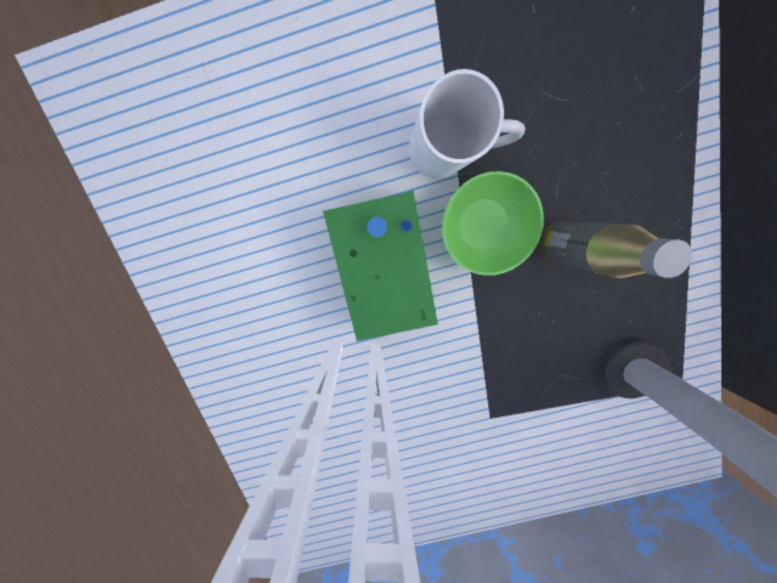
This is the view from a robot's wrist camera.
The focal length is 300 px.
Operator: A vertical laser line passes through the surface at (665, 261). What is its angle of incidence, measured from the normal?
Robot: 0°
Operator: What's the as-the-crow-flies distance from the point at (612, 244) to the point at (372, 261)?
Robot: 228 millimetres
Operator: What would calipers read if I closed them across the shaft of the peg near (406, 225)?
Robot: 11 millimetres
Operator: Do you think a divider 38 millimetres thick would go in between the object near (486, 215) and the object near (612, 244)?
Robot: no
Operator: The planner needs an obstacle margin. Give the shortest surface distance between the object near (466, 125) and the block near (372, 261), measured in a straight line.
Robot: 29 millimetres
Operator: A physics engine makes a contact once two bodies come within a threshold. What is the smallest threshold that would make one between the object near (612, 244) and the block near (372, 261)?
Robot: 156 millimetres
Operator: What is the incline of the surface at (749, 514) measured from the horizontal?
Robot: 90°
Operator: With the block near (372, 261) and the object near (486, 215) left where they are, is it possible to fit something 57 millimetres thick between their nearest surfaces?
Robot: no
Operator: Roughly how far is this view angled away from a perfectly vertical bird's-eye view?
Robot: 14°
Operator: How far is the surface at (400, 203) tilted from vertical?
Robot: 90°
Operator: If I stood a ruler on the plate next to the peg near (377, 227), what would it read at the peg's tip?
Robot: 16 millimetres
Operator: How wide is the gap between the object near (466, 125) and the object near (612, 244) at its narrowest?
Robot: 116 millimetres
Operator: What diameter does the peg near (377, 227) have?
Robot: 20 millimetres
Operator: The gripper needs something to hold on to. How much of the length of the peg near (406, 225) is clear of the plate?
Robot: 6 millimetres
